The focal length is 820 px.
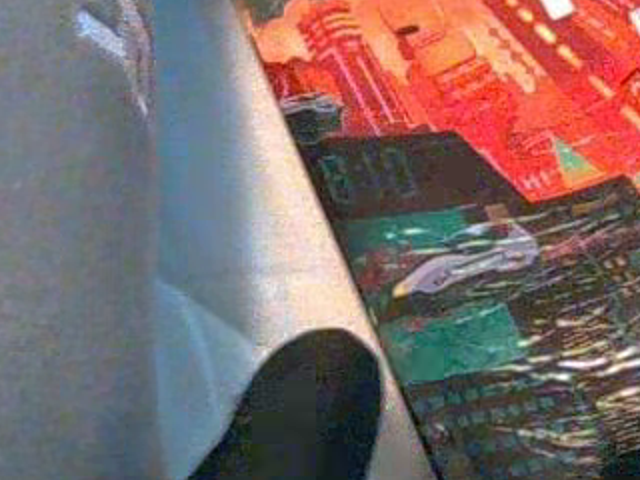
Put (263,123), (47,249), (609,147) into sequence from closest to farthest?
(47,249), (609,147), (263,123)

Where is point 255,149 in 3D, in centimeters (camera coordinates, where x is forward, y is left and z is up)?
(15.5, 1.1, 1.6)

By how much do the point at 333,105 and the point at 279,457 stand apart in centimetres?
9.1

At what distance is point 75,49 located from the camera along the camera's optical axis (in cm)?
10.7

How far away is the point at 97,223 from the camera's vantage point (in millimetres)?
100

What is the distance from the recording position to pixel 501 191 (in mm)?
135

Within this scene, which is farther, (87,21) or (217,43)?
(217,43)

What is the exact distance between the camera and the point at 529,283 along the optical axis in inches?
5.05

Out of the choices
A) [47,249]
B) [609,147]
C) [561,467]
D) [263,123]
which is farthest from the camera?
[263,123]

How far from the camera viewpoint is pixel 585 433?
11.3cm

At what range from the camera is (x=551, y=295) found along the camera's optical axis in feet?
0.42

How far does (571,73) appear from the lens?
14.0 centimetres

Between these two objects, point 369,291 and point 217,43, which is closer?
point 369,291

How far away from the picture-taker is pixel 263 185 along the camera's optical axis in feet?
0.50

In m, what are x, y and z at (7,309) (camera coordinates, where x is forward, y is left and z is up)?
(0.082, 0.029, -0.007)

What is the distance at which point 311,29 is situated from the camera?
161 mm

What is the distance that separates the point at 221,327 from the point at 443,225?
0.134ft

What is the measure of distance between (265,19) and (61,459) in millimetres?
107

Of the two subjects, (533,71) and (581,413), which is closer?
(581,413)

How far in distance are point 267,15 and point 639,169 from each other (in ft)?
0.26

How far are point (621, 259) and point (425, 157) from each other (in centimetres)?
3.8

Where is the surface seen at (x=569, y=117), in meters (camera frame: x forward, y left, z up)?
(0.136, -0.042, 0.021)
